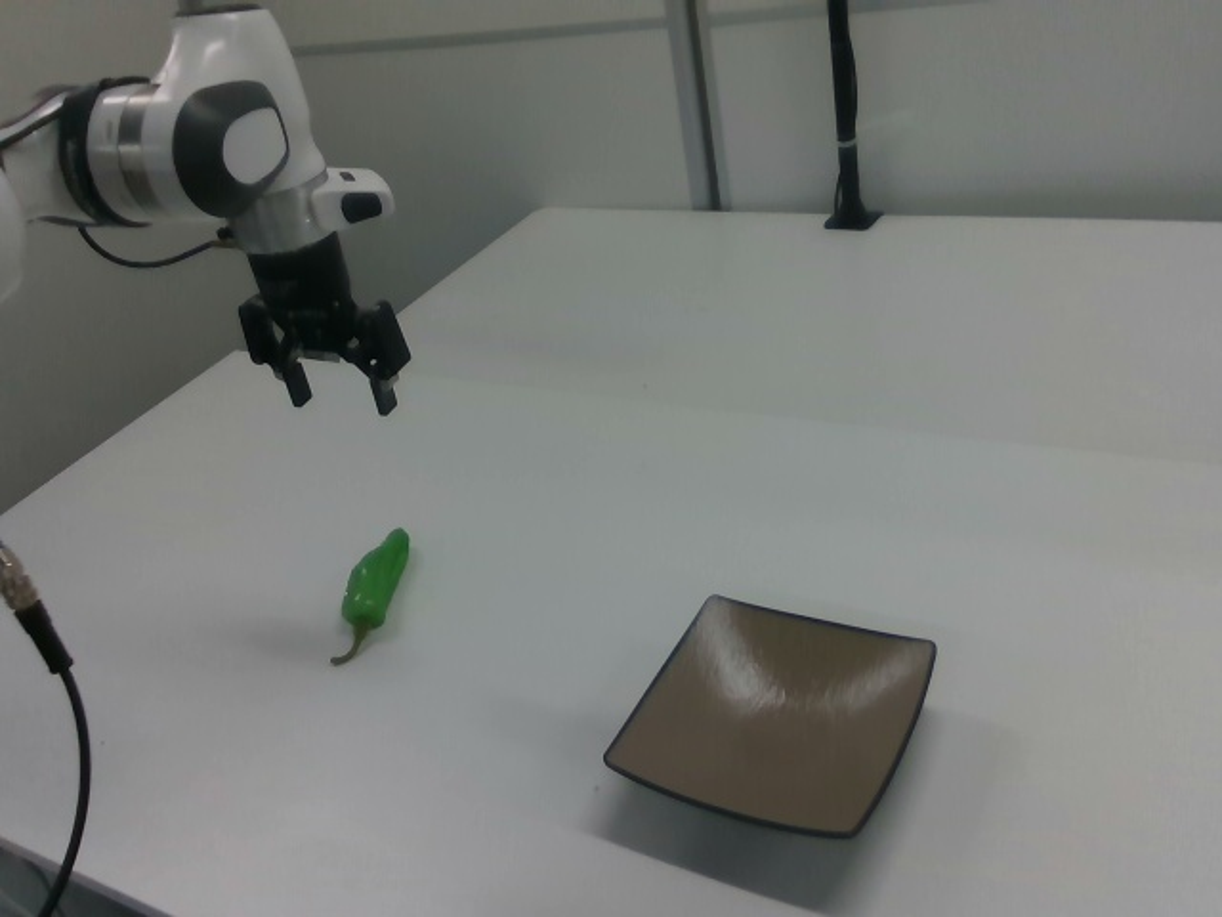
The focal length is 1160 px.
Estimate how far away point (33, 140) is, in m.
0.803
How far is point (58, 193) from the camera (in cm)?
82.1
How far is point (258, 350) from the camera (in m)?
1.038
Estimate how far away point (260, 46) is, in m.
0.851
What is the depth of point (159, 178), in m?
0.795
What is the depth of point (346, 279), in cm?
98.0
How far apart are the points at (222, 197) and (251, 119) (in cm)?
5.9
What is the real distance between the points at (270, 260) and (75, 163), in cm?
17.2
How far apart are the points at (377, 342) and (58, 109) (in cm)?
29.1
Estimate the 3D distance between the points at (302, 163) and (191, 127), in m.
0.126
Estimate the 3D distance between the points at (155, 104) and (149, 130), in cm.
2.2
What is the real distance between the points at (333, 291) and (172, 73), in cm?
21.4
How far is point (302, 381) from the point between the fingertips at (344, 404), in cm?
4.7
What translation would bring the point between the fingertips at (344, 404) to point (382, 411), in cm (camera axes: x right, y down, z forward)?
4.0, 0.8, -2.9
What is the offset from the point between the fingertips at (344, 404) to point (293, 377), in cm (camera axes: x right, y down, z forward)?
-4.6, -2.4, -0.3
